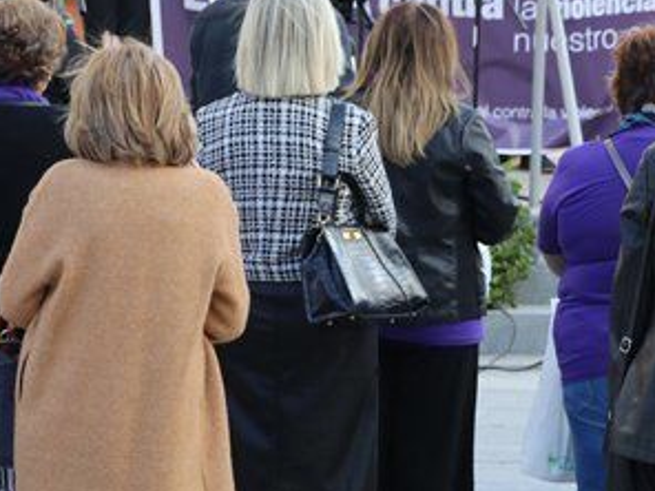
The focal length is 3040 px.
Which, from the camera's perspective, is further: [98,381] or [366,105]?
[366,105]

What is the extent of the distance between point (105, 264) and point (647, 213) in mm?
1256

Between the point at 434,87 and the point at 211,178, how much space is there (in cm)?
145

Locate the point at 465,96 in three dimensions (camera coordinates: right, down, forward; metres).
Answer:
(0.41, -0.44, 8.99)

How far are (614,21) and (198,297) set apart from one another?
31.6ft

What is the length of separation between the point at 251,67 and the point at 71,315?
1.05m

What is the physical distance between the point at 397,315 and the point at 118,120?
1.06 meters

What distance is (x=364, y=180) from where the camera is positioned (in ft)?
25.2

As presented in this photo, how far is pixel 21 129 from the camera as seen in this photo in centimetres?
798

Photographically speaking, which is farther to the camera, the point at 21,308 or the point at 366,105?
the point at 366,105

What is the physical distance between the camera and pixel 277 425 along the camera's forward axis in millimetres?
7755

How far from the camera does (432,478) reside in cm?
870

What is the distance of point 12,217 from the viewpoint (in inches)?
317

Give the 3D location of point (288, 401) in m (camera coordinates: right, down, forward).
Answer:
(-0.10, 0.40, 7.75)

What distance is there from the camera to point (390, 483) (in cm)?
871

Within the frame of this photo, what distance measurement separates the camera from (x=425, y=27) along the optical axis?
27.2 feet

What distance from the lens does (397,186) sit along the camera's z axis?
8396mm

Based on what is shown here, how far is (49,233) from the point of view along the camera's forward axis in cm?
693

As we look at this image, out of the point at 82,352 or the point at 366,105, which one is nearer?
the point at 82,352

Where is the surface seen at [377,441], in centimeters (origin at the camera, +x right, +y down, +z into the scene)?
(13, 52, 814)

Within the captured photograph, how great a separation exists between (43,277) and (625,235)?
4.40ft
